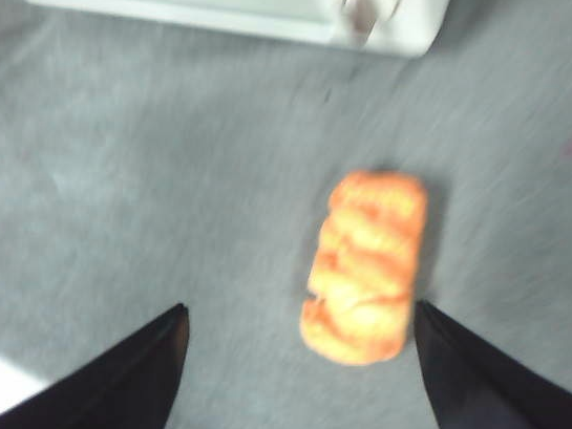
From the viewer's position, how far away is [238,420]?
0.959 feet

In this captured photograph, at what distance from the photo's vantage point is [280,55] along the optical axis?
35.9cm

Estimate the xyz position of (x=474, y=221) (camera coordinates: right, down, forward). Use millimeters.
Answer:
(112, 4, 278)

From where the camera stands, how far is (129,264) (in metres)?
0.351

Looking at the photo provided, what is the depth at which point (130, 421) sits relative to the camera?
0.092 m

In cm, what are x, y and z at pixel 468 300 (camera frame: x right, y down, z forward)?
(10.4, 4.9, 26.8)

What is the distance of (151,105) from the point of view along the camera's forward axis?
1.268 feet

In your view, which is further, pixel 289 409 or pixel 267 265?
pixel 267 265

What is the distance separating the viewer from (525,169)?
0.277 metres

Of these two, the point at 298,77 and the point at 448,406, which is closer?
the point at 448,406

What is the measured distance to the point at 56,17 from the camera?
0.457m

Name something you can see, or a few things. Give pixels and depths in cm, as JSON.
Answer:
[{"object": "bread", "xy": [366, 266], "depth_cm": 24.7}]

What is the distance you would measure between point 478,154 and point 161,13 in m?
0.264

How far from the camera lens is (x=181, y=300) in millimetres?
328

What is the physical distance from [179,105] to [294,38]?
0.341 feet

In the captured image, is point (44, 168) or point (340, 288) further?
point (44, 168)

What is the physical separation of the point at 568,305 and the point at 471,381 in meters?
0.201

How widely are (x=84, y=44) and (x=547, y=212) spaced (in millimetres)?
400
